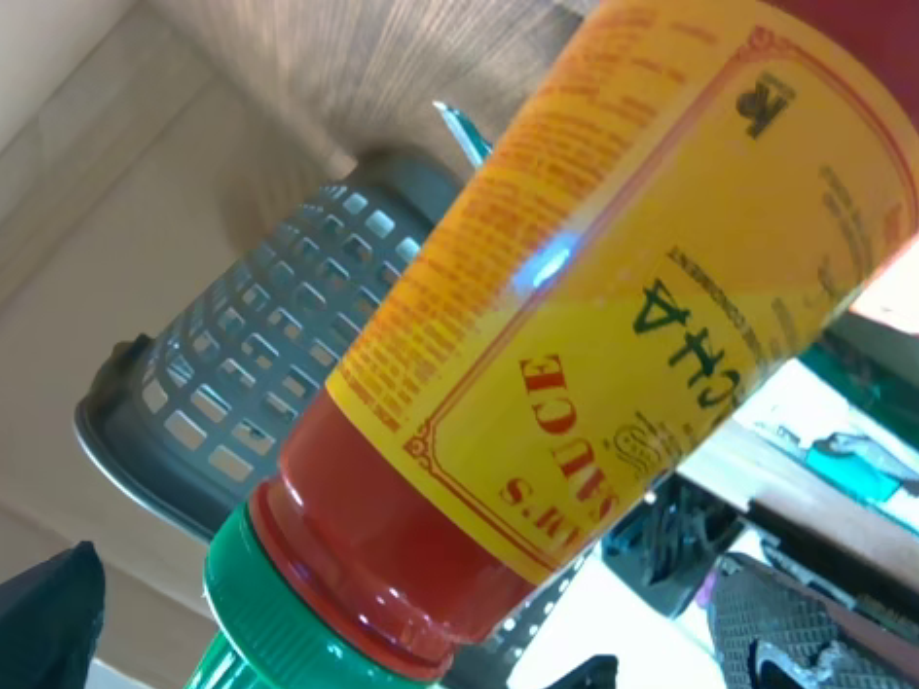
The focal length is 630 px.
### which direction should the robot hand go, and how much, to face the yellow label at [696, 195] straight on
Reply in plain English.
Move the gripper 3.8 centimeters right and 5.5 centimeters up.

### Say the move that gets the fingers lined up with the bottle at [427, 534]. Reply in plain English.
0.3 centimeters right and 0.9 centimeters up, roughly.

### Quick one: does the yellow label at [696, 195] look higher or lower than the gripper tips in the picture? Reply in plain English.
In the picture, the yellow label at [696, 195] appears higher than the gripper tips.

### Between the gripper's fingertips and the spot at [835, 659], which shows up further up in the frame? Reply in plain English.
The gripper's fingertips are further up in the frame.

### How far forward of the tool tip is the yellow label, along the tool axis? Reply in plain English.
Around 1.2 centimeters forward.

